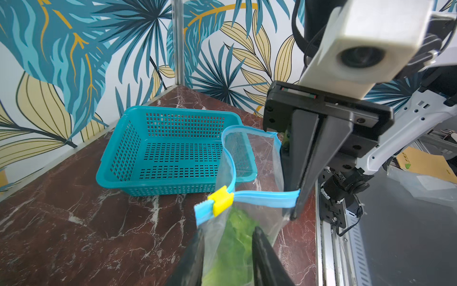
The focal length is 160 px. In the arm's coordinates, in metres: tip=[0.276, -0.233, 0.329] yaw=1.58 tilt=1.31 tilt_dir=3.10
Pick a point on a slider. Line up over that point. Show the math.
Slider: pixel (220, 204)
Going straight down, the gripper lands: below the image
Offset right in the image ≈ -0.006 m
Offset up in the image ≈ 0.012 m
Image right, in the arm's axes = (cos(yaw), sin(yaw)) = (cos(1.58), sin(1.58)) = (-0.009, 1.000)
Image up, in the arm's axes = (-sin(yaw), cos(yaw)) = (-1.000, -0.009)
Move = offset right × image right + offset up × image up = -0.006 × (-0.009, 1.000) + 0.012 × (-1.000, -0.009) = (-0.012, -0.006) m
Target = tip + move = (0.276, -0.233) + (-0.012, -0.006) = (0.264, -0.239) m
Distance to move = √((-0.012)² + (-0.006)²) = 0.013 m
Lined up before the move (within 0.02 m)? 0.013 < 0.02, so yes
